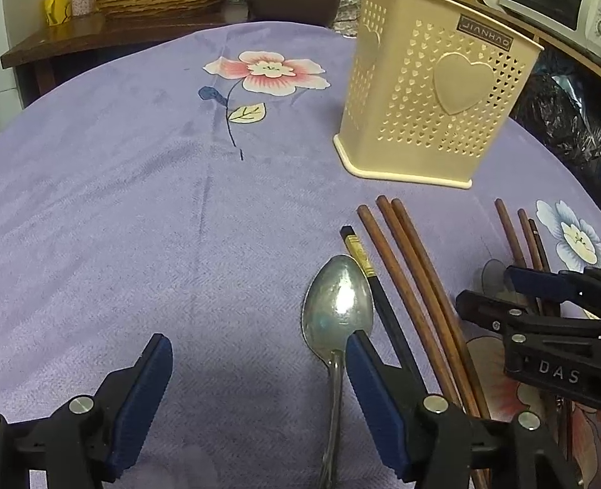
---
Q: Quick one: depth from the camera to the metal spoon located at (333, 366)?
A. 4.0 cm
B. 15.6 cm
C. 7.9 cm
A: B
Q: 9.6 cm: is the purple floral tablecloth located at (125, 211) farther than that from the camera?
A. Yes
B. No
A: A
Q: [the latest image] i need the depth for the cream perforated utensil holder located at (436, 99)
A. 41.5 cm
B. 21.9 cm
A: B
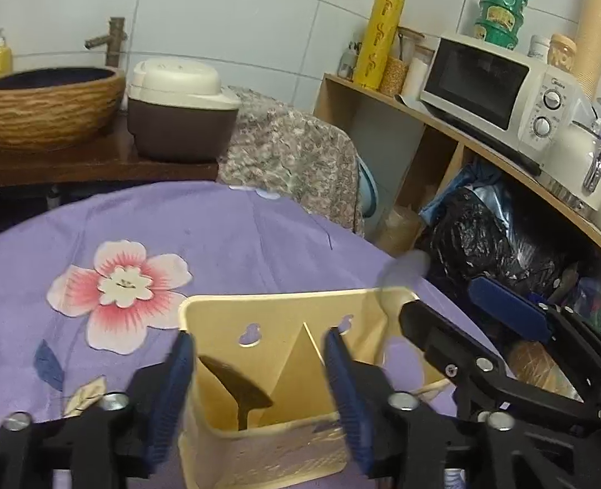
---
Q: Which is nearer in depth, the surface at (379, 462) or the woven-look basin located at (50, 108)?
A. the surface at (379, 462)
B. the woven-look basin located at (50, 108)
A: A
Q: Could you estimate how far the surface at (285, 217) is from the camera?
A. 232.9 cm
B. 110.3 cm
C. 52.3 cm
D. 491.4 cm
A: C
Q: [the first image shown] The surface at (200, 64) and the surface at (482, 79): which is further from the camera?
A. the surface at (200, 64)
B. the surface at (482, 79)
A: A
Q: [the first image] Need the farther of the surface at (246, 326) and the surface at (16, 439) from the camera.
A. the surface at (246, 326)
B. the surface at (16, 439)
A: A
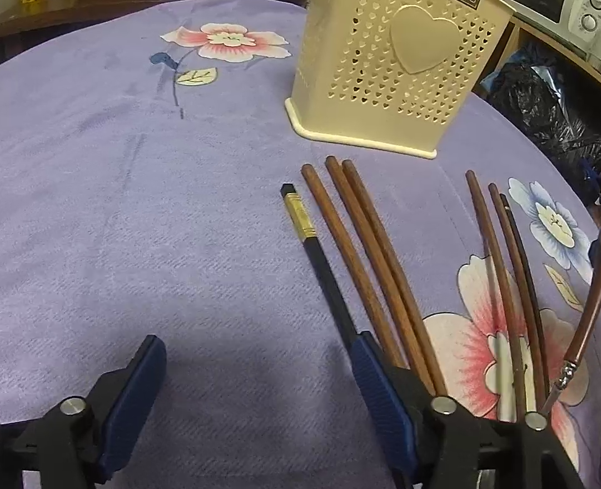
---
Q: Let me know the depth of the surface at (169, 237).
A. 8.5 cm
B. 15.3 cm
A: B
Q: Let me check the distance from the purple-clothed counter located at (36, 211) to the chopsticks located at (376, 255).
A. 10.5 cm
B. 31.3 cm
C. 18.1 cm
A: C
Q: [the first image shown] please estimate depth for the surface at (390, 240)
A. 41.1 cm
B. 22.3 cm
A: B
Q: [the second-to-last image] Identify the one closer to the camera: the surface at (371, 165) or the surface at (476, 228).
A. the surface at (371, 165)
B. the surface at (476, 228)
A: B
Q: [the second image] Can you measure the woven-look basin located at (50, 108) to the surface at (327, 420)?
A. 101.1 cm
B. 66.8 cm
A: B
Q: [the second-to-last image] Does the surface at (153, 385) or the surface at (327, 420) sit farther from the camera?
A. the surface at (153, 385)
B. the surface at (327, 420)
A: B
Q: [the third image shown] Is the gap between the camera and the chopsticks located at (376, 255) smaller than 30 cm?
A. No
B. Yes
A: B
